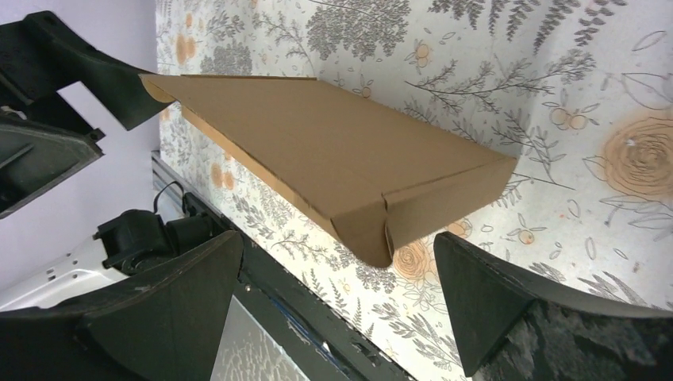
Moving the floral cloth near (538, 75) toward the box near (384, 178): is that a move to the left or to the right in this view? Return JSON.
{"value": "left"}

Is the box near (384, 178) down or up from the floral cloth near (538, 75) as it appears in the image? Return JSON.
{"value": "down"}

